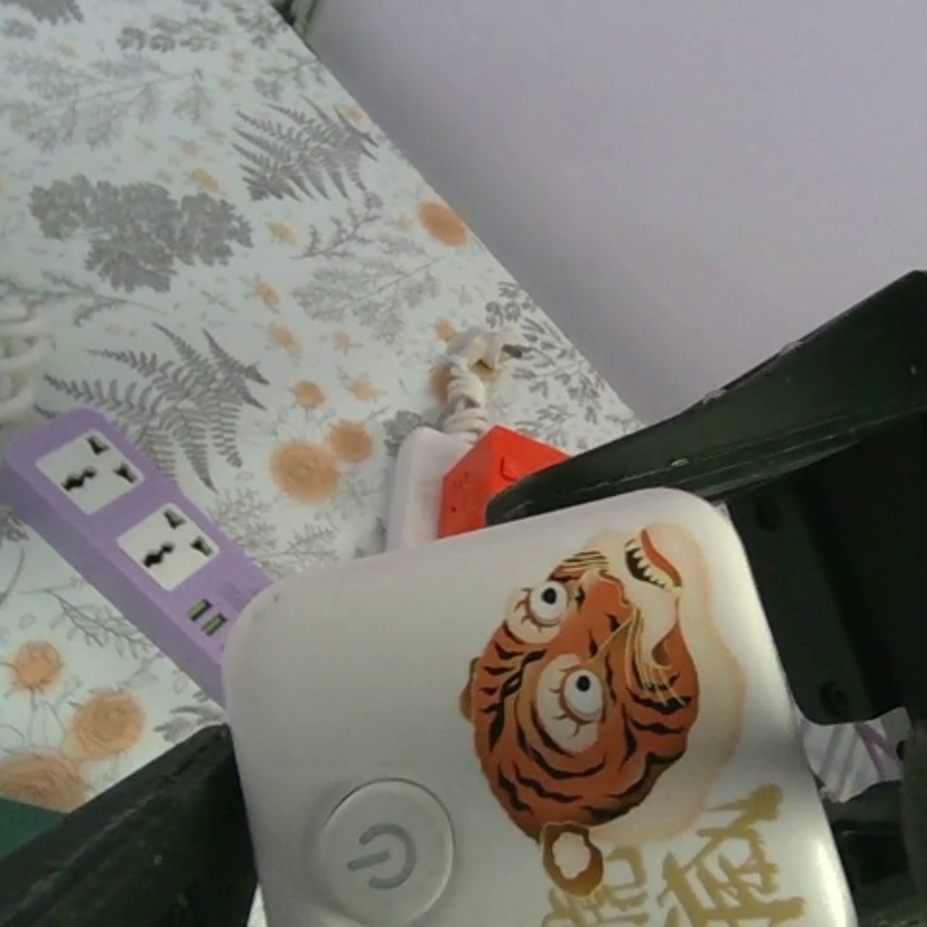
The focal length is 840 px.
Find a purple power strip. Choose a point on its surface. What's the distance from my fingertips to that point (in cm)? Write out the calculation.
Where the fingertips would meet: at (583, 763), depth ~ 9.5 cm
Purple power strip: at (84, 483), depth ~ 38.2 cm
Ahead = object depth - fingertip depth = 38.2 - 9.5 = 28.7 cm
Right of the fingertips ~ -22.4 cm
Down from the fingertips ~ -2.4 cm
Straight-line distance = sqrt(ahead**2 + right**2 + down**2) = sqrt(28.7**2 + (-22.4)**2 + (-2.4)**2) = 36.5 cm
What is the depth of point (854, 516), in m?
0.16
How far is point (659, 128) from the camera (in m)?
0.66
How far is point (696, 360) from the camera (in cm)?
73.6
